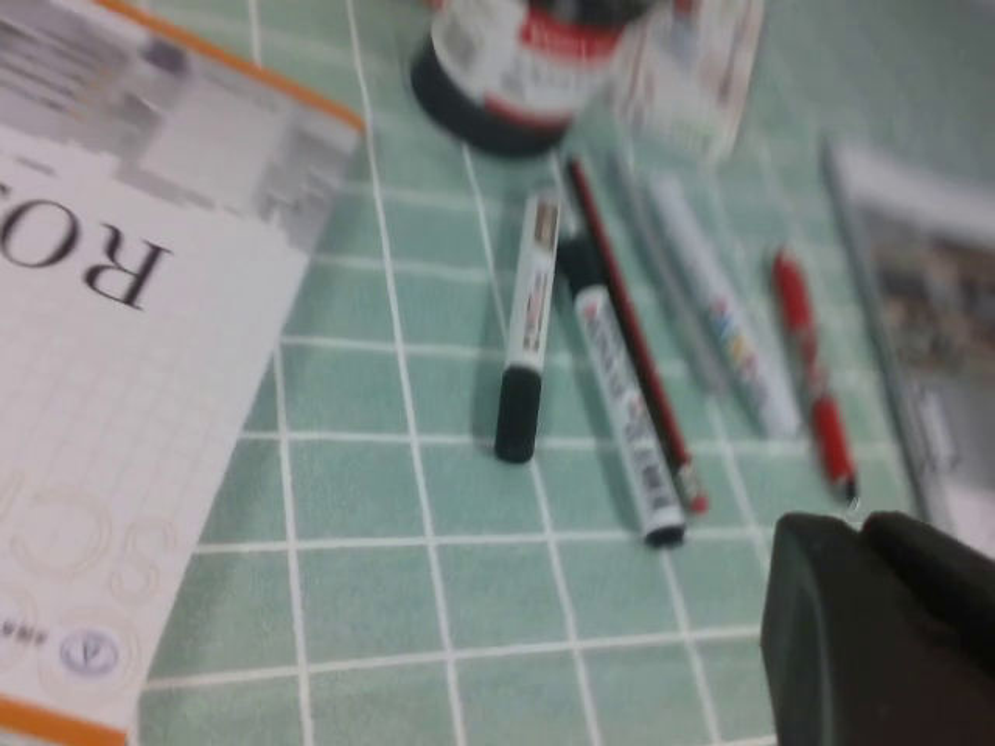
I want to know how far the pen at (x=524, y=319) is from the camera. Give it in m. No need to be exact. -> approximately 0.39 metres
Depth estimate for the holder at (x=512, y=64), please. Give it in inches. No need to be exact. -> approximately 16 inches
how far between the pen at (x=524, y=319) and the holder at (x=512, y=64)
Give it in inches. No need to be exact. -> approximately 4 inches
